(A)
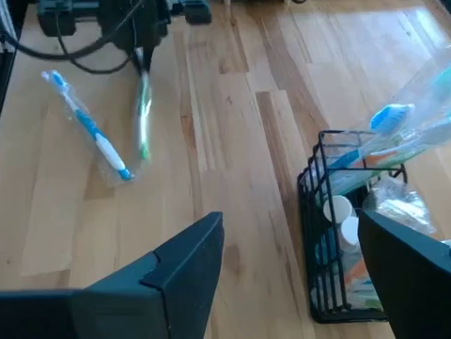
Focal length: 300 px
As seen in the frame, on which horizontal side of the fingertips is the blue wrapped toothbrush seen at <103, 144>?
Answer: left
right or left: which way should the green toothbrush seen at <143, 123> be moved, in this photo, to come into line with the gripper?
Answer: right
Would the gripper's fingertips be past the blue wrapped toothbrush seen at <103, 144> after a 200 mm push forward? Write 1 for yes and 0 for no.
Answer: 0
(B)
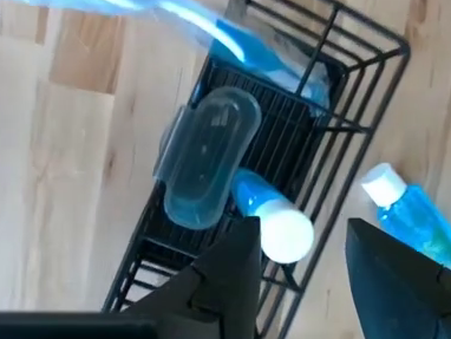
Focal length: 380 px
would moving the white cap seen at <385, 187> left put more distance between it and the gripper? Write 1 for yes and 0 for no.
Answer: 0
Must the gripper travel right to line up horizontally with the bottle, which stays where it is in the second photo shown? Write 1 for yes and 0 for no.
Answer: 1
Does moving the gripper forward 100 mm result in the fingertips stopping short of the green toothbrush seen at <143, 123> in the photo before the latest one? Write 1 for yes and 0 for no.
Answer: 1
